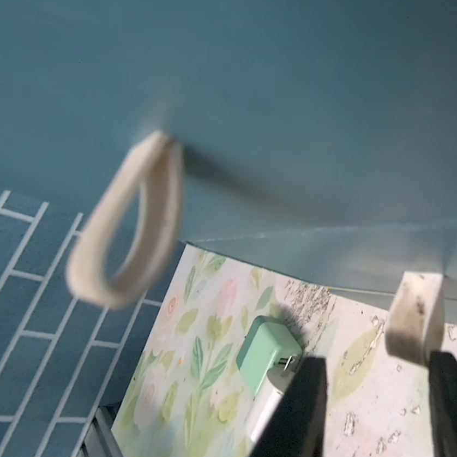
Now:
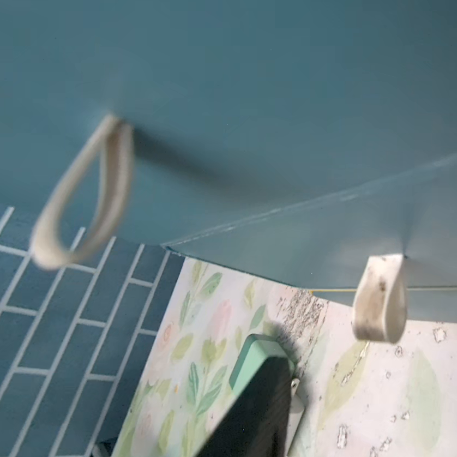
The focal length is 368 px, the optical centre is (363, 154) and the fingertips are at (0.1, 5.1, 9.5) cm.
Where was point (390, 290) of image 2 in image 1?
[430, 314]
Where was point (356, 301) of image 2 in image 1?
[389, 313]
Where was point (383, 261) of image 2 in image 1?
[421, 279]
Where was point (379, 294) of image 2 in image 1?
[417, 316]
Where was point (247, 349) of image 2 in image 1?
[255, 331]
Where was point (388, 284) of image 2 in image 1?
[426, 306]
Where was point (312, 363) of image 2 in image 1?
[320, 349]
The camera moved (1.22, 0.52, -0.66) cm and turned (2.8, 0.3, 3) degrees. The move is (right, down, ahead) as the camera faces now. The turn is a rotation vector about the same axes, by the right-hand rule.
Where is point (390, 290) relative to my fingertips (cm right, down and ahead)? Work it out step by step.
In image 1: (430, 314)
Lens distortion: small
With the camera's turn undone = (430, 314) rotated by (-2.8, -0.3, -3) degrees = (438, 332)
Shift in x = 438 - 390 = 48 px
Pixels from centre = 438 - 363 = 75 px
Depth = (focal length · move right - pixels from centre · move ahead) / shift = (368 · 1.22 - 75 · (-0.66)) / 48 = (448.96 - (-49.5)) / 48 = 498.46 / 48 = 10.4 cm
Right of the camera ≈ 0.8 cm
Down from the camera ≈ 3.6 cm
Offset = (right, down, depth) - fingertips = (0.8, 3.6, 10.4) - (0.1, 5.1, 9.5) = (0.7, -1.5, 0.9) cm
Is that point where the fingertips would close? maybe
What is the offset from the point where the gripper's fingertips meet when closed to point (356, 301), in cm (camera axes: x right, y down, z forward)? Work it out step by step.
In image 1: (389, 313)
Lens distortion: small
With the camera's turn undone = (389, 313) rotated by (-2.8, -0.3, -3) degrees = (397, 333)
Shift in x = 397 - 356 = 41 px
Pixels from centre = 397 - 363 = 34 px
Depth = (focal length · move right - pixels from centre · move ahead) / shift = (368 · 1.22 - 34 · (-0.66)) / 41 = (448.96 - (-22.44)) / 41 = 471.4 / 41 = 11.5 cm
Right of the camera ≈ -0.2 cm
Down from the camera ≈ 4.3 cm
Offset = (right, down, depth) - fingertips = (-0.2, 4.3, 11.5) - (0.1, 5.1, 9.5) = (-0.3, -0.8, 2.0) cm
Is that point where the fingertips would close? no
